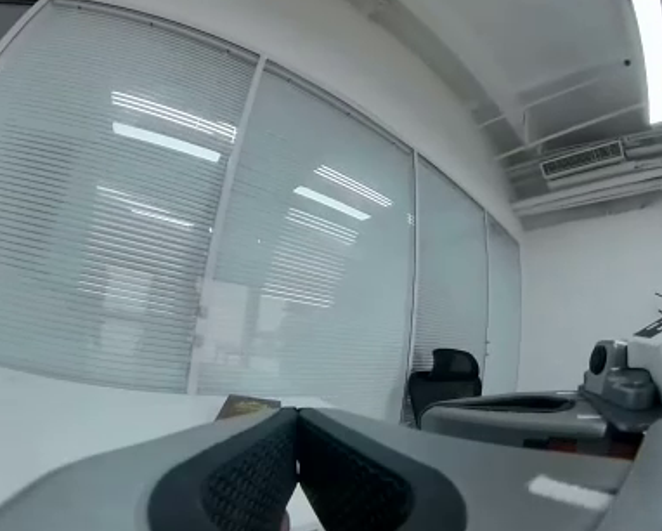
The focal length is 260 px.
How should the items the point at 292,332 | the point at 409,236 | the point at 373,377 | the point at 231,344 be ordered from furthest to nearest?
the point at 409,236 → the point at 373,377 → the point at 292,332 → the point at 231,344

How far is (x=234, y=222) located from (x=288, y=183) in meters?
0.306

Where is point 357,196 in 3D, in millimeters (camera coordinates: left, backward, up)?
(-137, -1303, 344)

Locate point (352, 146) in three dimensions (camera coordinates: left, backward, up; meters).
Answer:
(-0.123, -1.343, 0.632)

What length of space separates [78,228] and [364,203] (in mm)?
1207

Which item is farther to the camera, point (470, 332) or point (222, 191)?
point (470, 332)

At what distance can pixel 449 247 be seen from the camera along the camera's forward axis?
5.871 ft

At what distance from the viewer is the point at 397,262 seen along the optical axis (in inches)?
55.67

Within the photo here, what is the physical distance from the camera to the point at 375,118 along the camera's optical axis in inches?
56.70

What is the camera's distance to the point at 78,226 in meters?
0.584

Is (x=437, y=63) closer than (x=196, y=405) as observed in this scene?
No

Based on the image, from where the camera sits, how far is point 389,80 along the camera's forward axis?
1.635m

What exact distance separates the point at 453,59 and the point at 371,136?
1509 mm

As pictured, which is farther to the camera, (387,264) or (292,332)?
(387,264)

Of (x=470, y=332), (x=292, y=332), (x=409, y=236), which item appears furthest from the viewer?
(x=470, y=332)

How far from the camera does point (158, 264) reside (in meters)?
0.729

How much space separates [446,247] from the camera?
69.18 inches

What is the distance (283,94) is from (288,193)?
528 millimetres

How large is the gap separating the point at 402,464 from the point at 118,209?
95.1cm

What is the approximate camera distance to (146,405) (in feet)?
1.790

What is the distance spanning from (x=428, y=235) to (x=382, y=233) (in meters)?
0.442

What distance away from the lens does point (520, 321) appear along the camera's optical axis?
2.730 meters

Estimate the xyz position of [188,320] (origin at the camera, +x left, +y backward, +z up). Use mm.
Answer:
(462, -759, -176)
